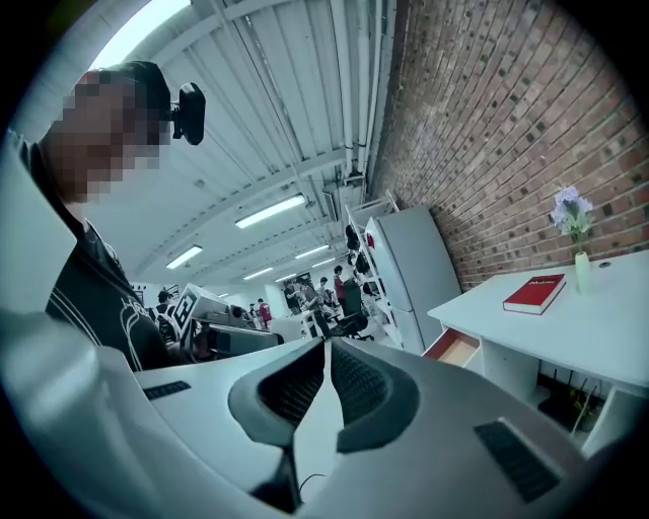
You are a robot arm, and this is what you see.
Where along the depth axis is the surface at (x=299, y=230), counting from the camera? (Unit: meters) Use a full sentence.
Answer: The distance from the camera to the surface at (x=299, y=230) is 4.04m.
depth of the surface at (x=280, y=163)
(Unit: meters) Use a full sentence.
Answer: The estimated depth of the surface at (x=280, y=163) from the camera is 2.09m.
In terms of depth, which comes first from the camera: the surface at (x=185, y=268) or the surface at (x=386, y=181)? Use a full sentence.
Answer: When the surface at (x=185, y=268) and the surface at (x=386, y=181) are compared by distance to the camera, the closer is the surface at (x=386, y=181).
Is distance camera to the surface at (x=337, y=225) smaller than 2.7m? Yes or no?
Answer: No
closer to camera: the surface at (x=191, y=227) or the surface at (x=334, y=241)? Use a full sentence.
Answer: Checking the surface at (x=191, y=227) against the surface at (x=334, y=241), the one with less depth is the surface at (x=191, y=227).
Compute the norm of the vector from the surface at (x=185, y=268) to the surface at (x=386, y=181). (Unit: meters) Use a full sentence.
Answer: A straight line from the surface at (x=185, y=268) to the surface at (x=386, y=181) would be 5.23m long.
